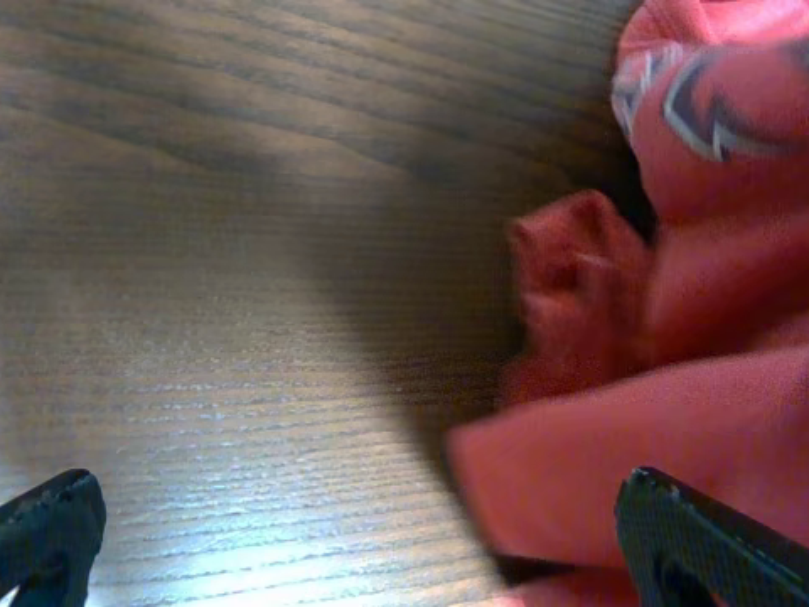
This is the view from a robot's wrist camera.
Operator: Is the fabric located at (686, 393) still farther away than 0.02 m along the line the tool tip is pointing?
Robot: Yes
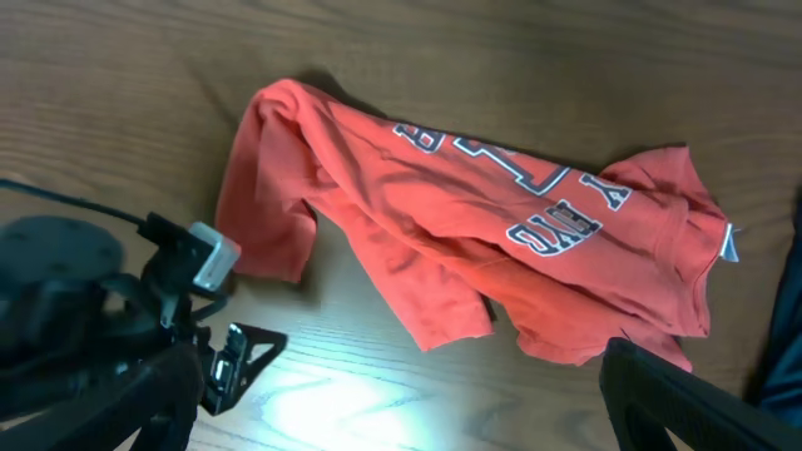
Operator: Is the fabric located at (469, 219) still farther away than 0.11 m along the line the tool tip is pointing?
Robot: Yes
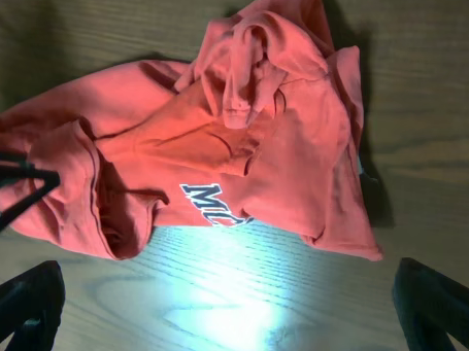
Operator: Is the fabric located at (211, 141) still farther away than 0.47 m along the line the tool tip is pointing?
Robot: No
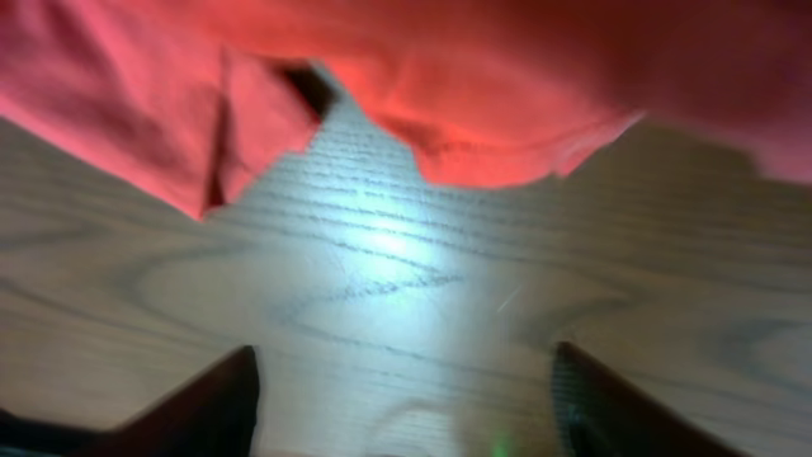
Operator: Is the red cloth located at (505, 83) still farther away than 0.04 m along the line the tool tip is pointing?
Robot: Yes
